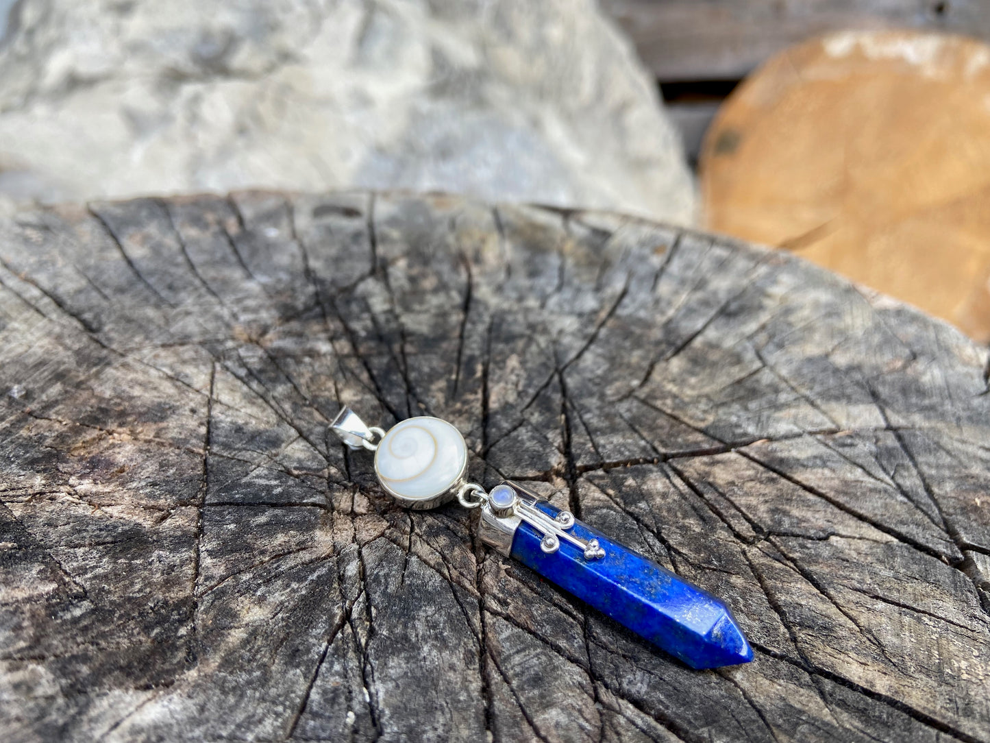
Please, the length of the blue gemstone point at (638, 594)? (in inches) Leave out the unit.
1.4

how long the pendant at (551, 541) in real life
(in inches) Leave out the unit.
2.7

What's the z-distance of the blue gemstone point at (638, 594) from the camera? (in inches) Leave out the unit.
5.1

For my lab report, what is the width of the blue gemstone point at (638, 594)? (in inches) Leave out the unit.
0.4

